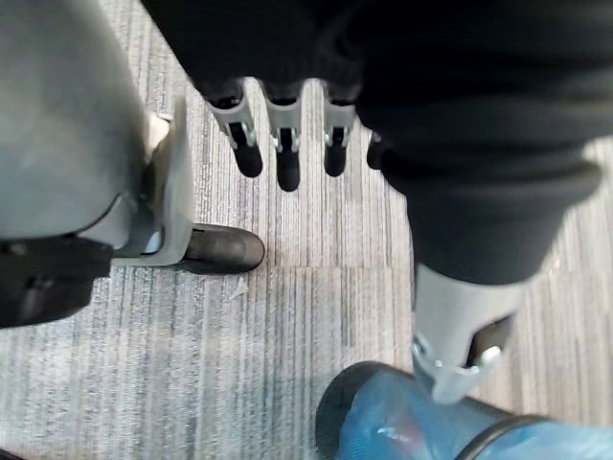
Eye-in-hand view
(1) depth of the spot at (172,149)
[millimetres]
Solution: I'd estimate 142 millimetres.
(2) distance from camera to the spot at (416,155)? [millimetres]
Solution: The spot at (416,155) sits about 52 millimetres away.
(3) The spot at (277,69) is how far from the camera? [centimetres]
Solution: About 6.5 centimetres from the camera.
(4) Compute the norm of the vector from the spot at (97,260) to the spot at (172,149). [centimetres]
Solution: Estimated: 6.3 centimetres.
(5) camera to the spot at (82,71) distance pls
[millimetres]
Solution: It's roughly 82 millimetres from the lens.
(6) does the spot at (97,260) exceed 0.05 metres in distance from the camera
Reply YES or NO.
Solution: YES
